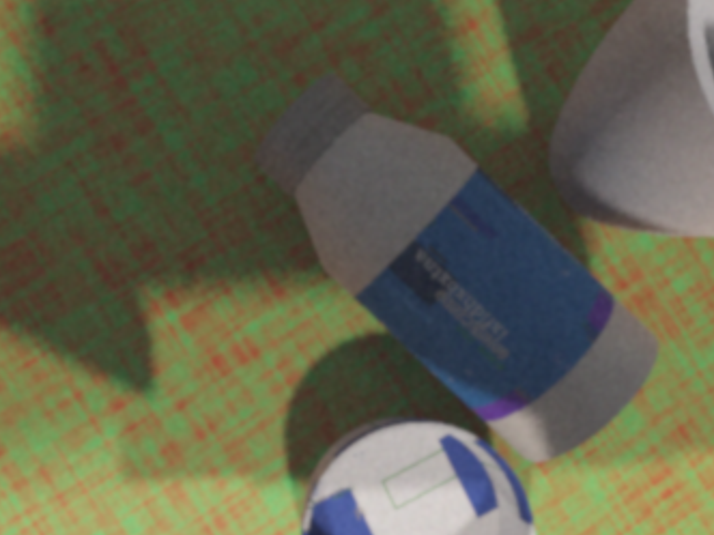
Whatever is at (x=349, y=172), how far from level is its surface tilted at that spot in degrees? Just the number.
30
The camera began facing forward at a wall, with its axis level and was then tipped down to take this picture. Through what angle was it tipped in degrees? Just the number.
80
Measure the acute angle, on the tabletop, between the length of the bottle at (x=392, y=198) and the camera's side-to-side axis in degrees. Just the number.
43
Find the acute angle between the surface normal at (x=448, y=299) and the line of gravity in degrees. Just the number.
29
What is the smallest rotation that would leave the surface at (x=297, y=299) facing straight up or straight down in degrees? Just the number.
0
